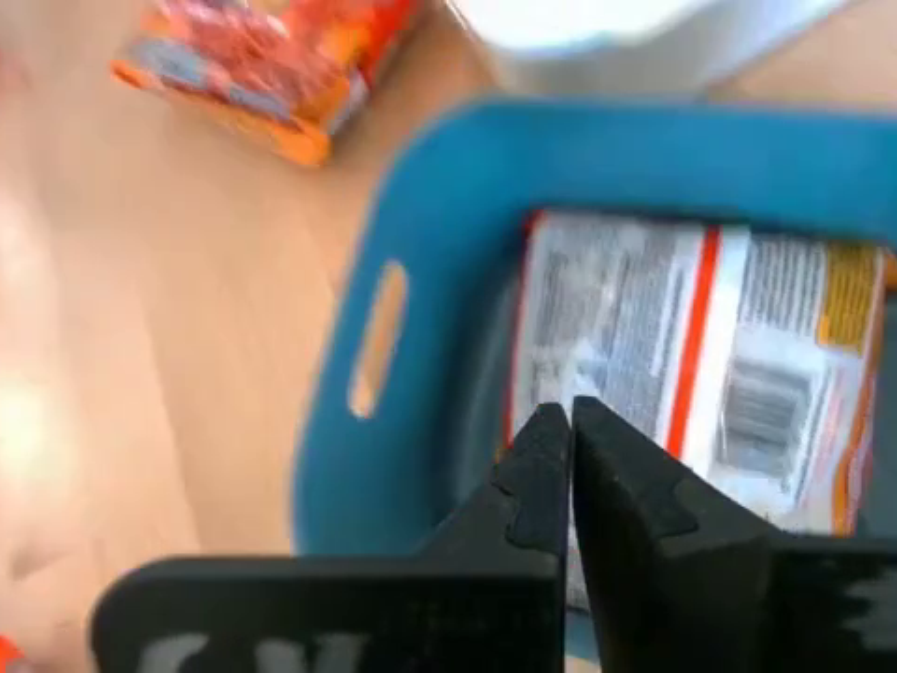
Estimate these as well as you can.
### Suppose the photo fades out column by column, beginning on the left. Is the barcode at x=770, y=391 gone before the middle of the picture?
no

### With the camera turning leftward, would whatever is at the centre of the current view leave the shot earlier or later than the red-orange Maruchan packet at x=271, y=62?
earlier

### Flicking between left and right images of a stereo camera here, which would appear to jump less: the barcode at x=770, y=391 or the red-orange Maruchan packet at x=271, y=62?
the red-orange Maruchan packet

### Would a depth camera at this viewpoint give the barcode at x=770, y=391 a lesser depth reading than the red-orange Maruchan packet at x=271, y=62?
yes

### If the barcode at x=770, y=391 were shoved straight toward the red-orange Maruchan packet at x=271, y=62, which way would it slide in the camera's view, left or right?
left

